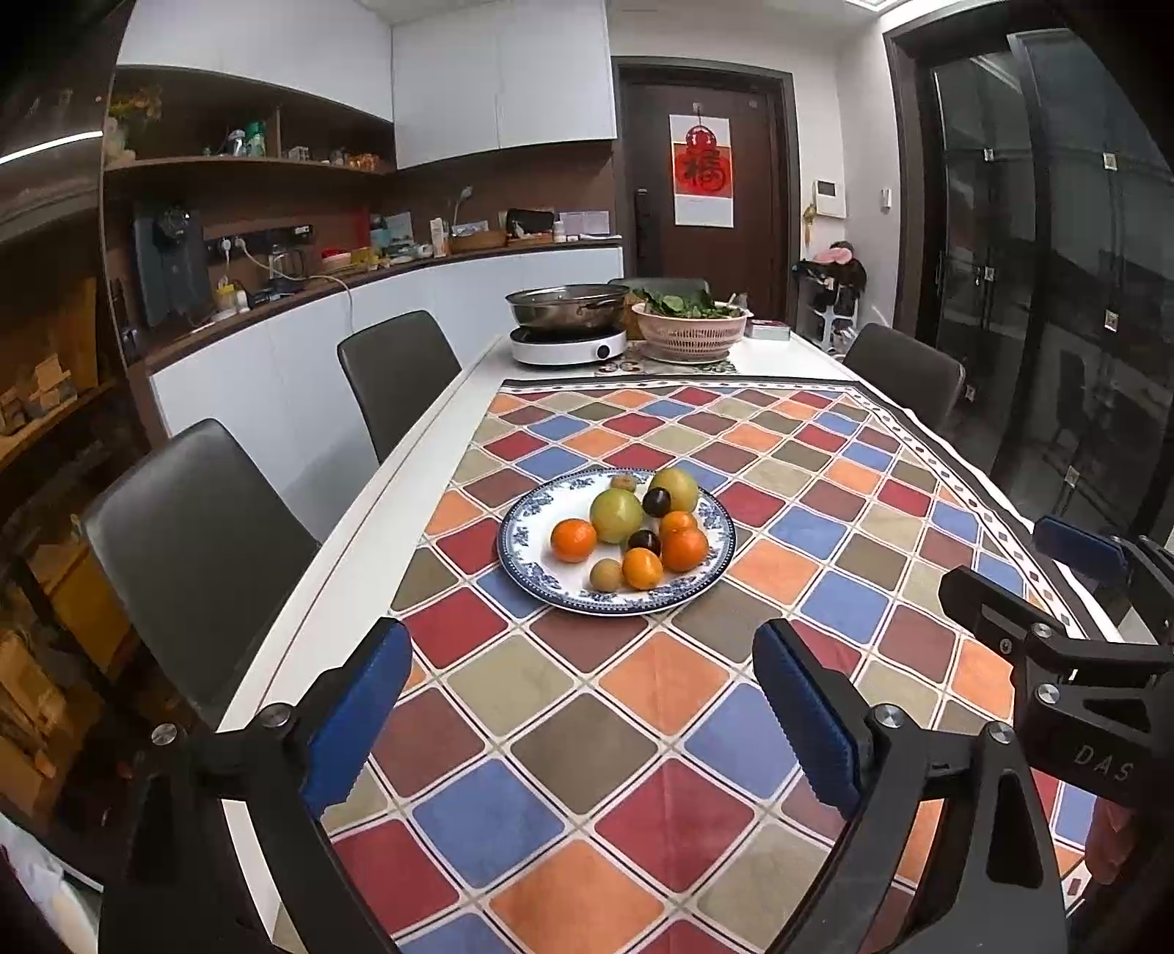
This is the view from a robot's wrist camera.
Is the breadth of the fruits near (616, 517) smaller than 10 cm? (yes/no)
Yes
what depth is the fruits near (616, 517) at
15.4 in
